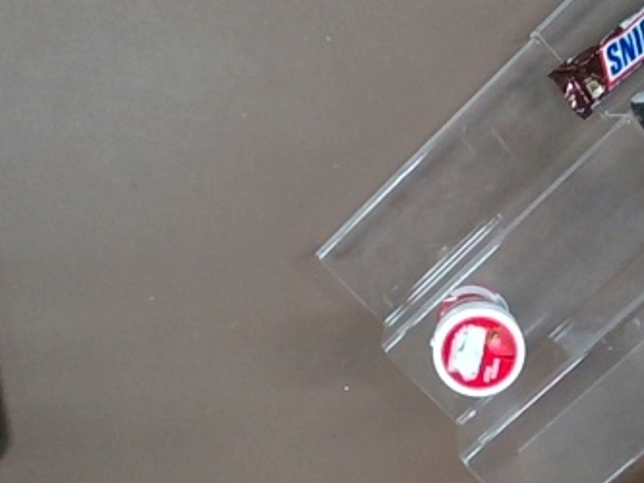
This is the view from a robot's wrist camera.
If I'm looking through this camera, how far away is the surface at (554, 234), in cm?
Approximately 56.9 cm.

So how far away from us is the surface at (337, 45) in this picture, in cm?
Approximately 57.6 cm.

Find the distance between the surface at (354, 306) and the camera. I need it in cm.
Approximately 60.3 cm.

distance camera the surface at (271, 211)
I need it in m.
Approximately 0.601 m.

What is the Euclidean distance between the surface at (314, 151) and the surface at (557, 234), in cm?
Approximately 19.4 cm.

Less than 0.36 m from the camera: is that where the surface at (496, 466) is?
No.

